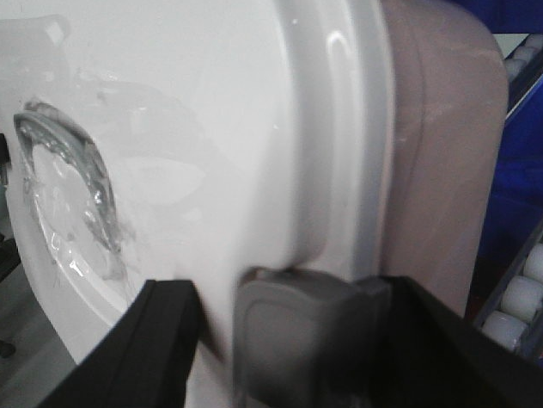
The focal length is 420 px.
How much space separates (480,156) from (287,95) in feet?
0.229

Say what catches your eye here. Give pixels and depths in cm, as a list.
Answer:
- matching latch (311,335): 7.8 cm

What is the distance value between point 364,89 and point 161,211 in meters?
0.068

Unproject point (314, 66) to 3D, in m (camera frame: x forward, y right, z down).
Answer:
(0.076, 0.008, -0.025)

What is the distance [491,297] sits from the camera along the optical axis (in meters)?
0.315

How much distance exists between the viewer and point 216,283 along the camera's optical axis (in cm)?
10.6

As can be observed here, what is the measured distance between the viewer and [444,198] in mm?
111

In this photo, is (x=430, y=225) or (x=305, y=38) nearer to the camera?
(x=305, y=38)

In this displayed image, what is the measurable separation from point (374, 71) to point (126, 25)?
68mm

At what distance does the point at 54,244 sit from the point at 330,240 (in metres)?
0.190

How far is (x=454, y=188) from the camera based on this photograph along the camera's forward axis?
0.372ft

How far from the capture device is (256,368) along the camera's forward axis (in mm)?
91

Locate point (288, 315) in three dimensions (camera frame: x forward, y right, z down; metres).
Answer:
(0.082, 0.003, 0.021)

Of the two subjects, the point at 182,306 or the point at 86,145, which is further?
the point at 86,145

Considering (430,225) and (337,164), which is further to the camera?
(430,225)

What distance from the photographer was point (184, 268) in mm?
118

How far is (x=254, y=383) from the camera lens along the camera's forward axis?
93 millimetres

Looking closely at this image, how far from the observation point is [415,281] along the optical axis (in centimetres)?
10.0
